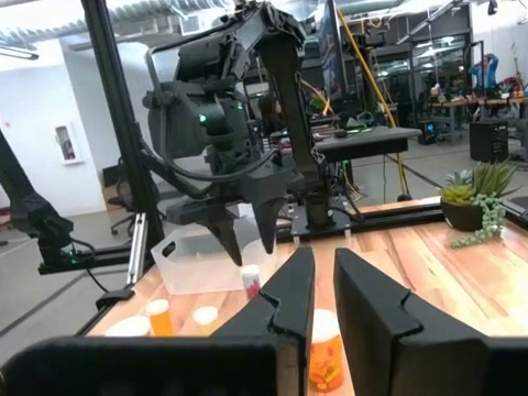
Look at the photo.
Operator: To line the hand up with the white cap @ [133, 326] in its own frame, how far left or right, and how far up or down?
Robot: Left by 19.0 centimeters, then down by 21.5 centimeters.
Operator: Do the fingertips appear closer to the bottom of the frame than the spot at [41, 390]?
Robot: No.
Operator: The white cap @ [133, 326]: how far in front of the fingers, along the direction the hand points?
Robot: 22.4 centimeters.
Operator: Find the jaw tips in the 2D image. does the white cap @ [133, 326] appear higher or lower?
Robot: Lower.
